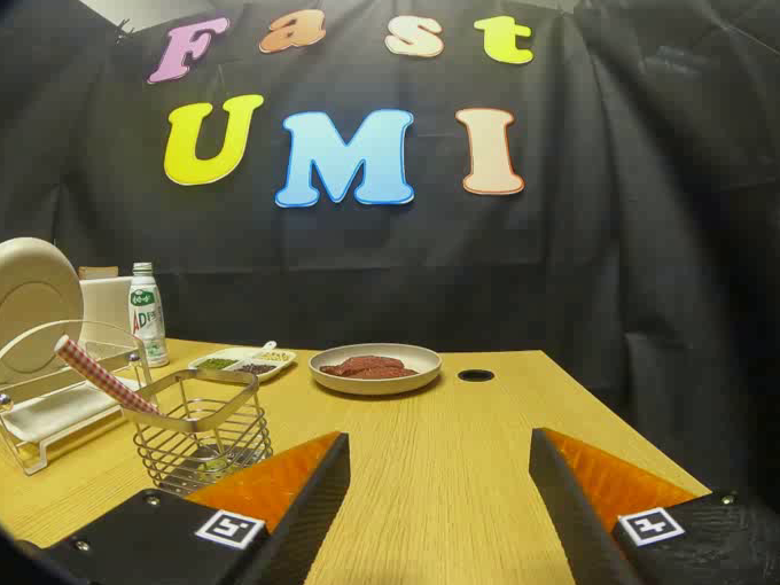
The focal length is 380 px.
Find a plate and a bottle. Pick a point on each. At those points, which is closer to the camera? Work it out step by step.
Plate: at (418, 357), depth ≈ 59.1 cm
Bottle: at (147, 313), depth ≈ 47.8 cm
Depths: 47.8 < 59.1
Closer: bottle
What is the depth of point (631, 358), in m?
0.796
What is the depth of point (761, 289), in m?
0.481
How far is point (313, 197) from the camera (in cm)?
86.0
